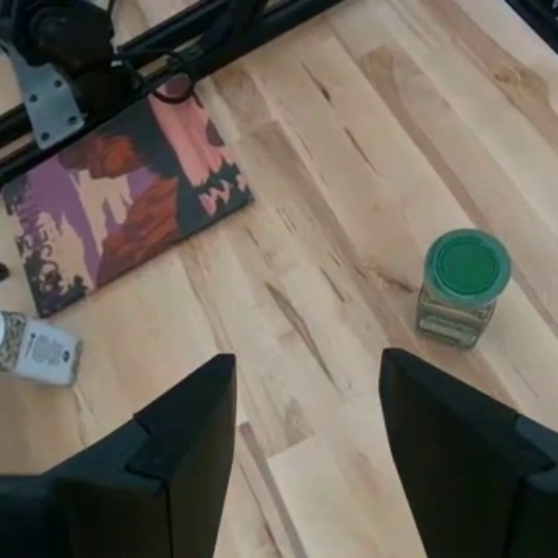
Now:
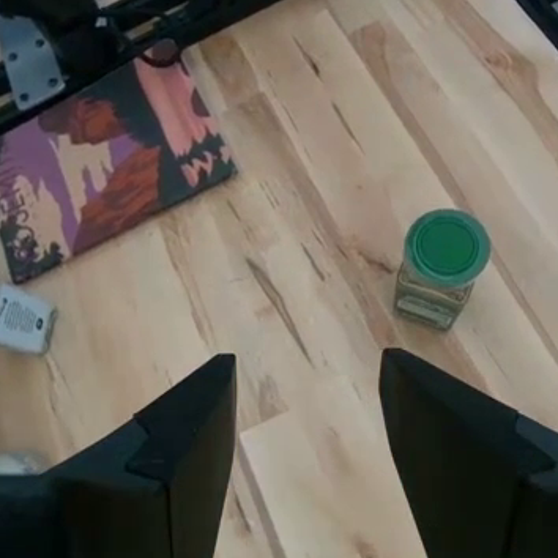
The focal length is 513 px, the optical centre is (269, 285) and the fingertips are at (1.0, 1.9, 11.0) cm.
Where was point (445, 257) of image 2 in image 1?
[466, 277]
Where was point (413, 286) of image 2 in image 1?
[435, 306]
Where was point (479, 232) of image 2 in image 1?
[500, 251]
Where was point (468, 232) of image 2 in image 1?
[489, 251]
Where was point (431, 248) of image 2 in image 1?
[451, 269]
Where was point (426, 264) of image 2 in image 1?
[447, 284]
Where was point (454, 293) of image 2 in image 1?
[477, 312]
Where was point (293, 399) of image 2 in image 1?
[319, 423]
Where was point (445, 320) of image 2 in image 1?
[469, 338]
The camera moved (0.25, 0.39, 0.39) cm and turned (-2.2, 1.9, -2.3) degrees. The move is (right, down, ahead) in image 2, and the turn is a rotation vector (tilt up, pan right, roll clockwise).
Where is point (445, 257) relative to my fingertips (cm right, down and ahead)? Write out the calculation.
Same point in image 1: (466, 277)
Lens distortion: small
Without the rotation = (466, 277) rotated by (2.2, -1.9, 2.3) degrees = (447, 265)
Parallax in y = 265 - 257 = 8 px, too small to triangulate
Depth ≈ 27.4 cm
Right of the camera = (x - centre x) × depth / focal length = (445 - 269) × 27.4 / 513 = 9.4 cm
Down from the camera = (y - centre y) × depth / focal length = (257 - 285) × 27.4 / 513 = -1.5 cm
Offset = (right, down, depth) - fingertips = (9.4, -1.5, 27.4) - (1.0, 1.9, 11.0) = (8.4, -3.4, 16.4) cm
Would the fingertips close on that exact spot? no
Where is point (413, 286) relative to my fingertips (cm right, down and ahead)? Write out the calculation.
Same point in image 1: (435, 306)
Lens distortion: small
Without the rotation = (435, 306) rotated by (2.2, -1.9, 2.3) degrees = (416, 292)
Parallax in y = 292 - 286 = 6 px, too small to triangulate
Depth ≈ 29.6 cm
Right of the camera = (x - centre x) × depth / focal length = (413 - 269) × 29.6 / 513 = 8.3 cm
Down from the camera = (y - centre y) × depth / focal length = (286 - 285) × 29.6 / 513 = 0.1 cm
Offset = (right, down, depth) - fingertips = (8.3, 0.1, 29.6) - (1.0, 1.9, 11.0) = (7.3, -1.8, 18.6) cm
Would the fingertips close on that exact spot? no
